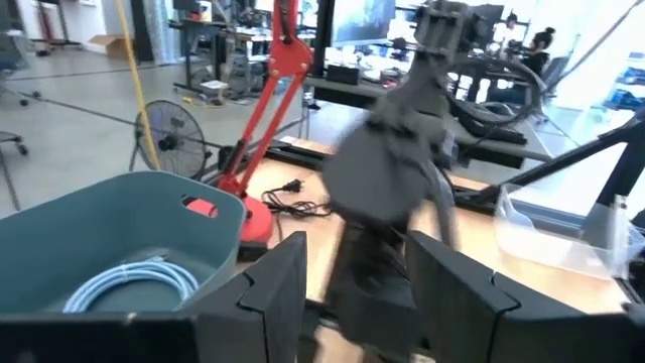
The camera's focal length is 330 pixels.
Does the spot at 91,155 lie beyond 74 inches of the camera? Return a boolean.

True

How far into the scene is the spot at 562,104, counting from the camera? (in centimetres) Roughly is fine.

It's 444 centimetres away.

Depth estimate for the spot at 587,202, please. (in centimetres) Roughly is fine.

66 centimetres.

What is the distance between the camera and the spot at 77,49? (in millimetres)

Close to 5586 millimetres.

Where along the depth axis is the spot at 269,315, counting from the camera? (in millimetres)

62 millimetres, roughly.

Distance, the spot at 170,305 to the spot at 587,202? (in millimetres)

774 millimetres or so.

